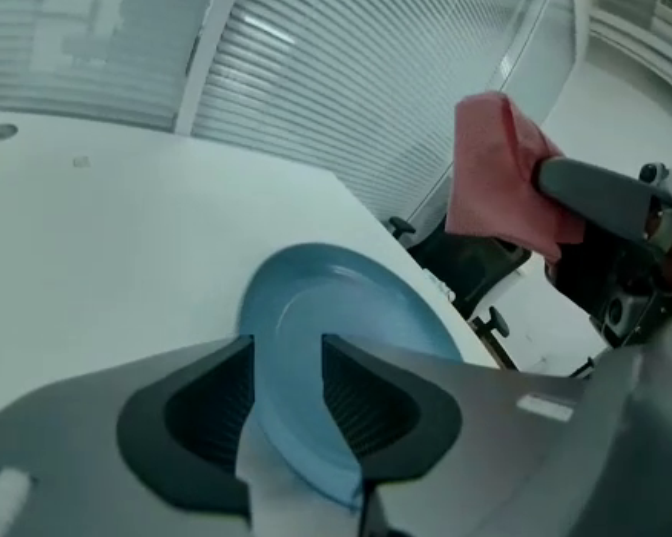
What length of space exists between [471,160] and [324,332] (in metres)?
0.18

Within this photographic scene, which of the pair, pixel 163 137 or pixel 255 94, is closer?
pixel 163 137

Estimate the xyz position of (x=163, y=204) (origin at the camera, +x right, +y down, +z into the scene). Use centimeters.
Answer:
(-19.5, -6.8, 21.1)

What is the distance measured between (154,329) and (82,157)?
0.27 metres

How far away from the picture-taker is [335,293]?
263 millimetres

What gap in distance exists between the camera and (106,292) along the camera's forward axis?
0.413 feet

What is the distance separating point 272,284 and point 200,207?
0.472ft

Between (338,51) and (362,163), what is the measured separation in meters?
0.36

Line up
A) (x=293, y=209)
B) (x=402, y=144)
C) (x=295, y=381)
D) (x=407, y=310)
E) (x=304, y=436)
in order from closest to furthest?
(x=304, y=436) → (x=295, y=381) → (x=407, y=310) → (x=293, y=209) → (x=402, y=144)

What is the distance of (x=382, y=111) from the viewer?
0.58 meters

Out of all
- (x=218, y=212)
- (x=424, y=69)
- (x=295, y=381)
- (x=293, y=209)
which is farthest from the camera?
(x=424, y=69)

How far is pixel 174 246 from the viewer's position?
0.19 m

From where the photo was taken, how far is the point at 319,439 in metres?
0.15

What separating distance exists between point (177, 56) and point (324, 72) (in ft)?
1.04

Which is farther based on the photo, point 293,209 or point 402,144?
point 402,144

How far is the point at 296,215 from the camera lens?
358 mm

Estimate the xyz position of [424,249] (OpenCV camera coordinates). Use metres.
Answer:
(0.506, -0.100, 1.327)

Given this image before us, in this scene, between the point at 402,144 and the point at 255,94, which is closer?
the point at 255,94

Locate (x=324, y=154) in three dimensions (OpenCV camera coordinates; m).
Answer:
(-0.024, -0.317, 0.595)

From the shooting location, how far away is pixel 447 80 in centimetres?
60.8

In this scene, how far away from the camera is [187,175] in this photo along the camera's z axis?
0.882ft

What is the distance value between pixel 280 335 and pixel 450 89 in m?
0.93

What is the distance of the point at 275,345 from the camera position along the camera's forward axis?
183mm
